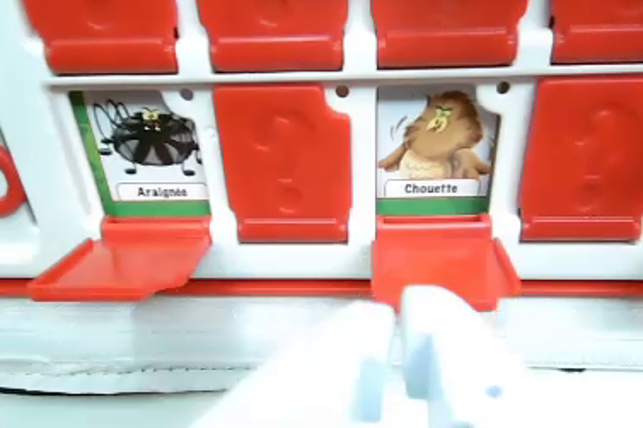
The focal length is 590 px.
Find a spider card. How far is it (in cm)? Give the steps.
Pixel: (140, 145)
Edge pixels: (88, 163), (197, 141)
Span in pixels = sqrt((197 - 88)^2 + (163 - 141)^2) = 111 px
Real span: about 2.7 cm
Depth = focal length * real span / span in pixels = 590 * 2.7 / 111 = 14.4 cm
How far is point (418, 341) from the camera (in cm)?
8.6
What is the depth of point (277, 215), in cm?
13.5
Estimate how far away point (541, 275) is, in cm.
13.9
